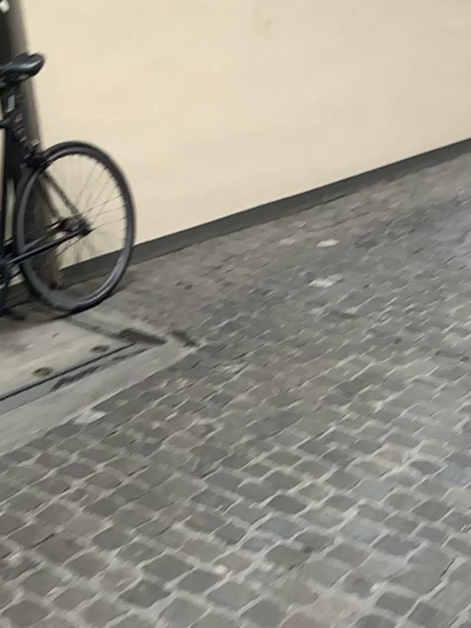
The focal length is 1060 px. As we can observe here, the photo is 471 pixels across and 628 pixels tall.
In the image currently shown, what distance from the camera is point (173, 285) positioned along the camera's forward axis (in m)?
4.63

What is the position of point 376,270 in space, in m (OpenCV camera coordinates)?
(0.64, -0.20, 4.76)

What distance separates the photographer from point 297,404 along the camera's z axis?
349 cm

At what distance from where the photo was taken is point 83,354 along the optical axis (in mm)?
3965

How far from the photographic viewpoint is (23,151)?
4.02m

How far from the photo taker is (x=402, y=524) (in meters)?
2.77

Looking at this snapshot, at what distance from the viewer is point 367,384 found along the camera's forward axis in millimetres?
3632

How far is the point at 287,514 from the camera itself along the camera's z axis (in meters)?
2.83

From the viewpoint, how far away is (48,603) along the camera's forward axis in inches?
97.6

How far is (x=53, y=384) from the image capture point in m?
3.73

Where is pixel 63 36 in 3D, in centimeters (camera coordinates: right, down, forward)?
(-69, -112, 432)
